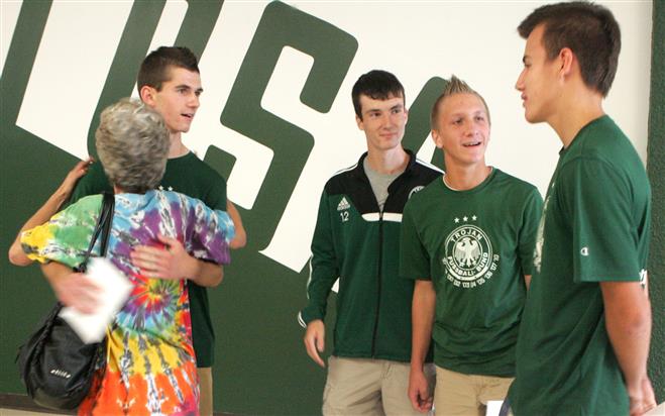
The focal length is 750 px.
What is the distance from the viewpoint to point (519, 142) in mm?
3012

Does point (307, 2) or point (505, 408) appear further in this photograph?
point (307, 2)

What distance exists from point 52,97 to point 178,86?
1519 mm

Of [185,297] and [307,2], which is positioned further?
[307,2]

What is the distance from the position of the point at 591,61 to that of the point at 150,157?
0.99 metres

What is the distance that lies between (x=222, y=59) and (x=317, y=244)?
120cm

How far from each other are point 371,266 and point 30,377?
1.11 meters

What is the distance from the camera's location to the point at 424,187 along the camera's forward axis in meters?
2.41

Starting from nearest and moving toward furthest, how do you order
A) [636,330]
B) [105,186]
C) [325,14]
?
[636,330]
[105,186]
[325,14]

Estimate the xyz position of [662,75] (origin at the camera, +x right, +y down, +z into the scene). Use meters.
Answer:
(1.23, -0.49, 2.80)

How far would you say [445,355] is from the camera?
2207 mm

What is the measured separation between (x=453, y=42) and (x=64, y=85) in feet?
5.94

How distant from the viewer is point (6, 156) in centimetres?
357

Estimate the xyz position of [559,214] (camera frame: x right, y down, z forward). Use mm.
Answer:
(448, 13, 1485)

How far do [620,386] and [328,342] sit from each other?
1870 mm

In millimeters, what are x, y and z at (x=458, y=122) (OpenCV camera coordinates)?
(390, -263, 2326)

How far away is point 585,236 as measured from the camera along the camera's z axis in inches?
55.0

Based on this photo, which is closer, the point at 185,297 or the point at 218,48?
the point at 185,297

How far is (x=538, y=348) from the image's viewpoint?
4.99ft

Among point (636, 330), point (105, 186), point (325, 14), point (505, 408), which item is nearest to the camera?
point (636, 330)

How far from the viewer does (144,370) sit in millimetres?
1688

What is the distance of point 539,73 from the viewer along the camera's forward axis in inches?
64.0

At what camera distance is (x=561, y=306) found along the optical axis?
149cm
